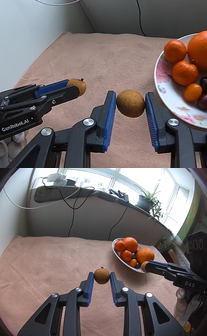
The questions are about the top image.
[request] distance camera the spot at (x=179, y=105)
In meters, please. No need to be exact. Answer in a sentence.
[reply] The z-distance from the camera to the spot at (x=179, y=105) is 0.16 meters.
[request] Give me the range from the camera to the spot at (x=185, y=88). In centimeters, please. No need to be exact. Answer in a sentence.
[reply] The distance between the lens and the spot at (x=185, y=88) is 18 centimeters.
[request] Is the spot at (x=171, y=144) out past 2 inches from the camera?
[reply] yes
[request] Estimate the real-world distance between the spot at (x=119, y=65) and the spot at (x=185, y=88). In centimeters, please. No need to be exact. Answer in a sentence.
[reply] The Euclidean distance from the spot at (x=119, y=65) to the spot at (x=185, y=88) measures 14 centimeters.
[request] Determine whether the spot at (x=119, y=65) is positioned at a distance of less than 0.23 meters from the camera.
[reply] no
